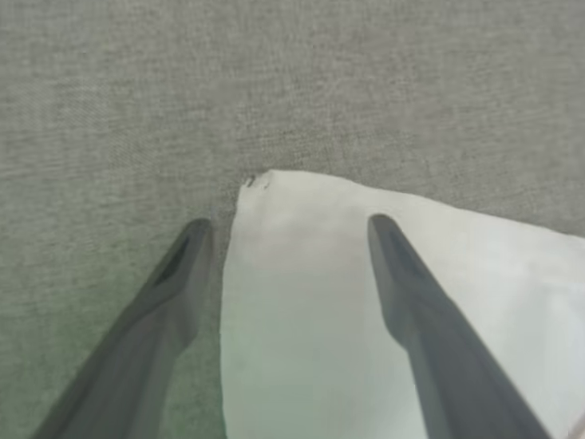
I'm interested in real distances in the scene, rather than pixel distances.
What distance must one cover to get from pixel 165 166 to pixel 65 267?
0.130ft

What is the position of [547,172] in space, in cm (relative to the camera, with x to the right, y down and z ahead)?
(9.2, -1.7, 13.5)

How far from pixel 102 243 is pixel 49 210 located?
1.8cm

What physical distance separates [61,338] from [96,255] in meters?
0.025

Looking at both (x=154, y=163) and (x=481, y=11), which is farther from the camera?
(x=481, y=11)

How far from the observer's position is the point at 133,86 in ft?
0.395

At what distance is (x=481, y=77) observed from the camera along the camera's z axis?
135 millimetres

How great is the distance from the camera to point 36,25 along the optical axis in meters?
0.119

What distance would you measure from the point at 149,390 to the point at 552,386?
129 mm

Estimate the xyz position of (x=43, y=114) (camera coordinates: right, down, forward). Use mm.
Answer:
(-74, -31, 116)

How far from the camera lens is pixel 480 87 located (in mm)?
135

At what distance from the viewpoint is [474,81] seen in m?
0.135

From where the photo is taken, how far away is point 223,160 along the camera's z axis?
121 millimetres

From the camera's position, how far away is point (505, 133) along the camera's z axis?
13.4 centimetres

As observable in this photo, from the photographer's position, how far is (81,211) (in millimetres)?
115

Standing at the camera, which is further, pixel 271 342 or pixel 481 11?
pixel 481 11
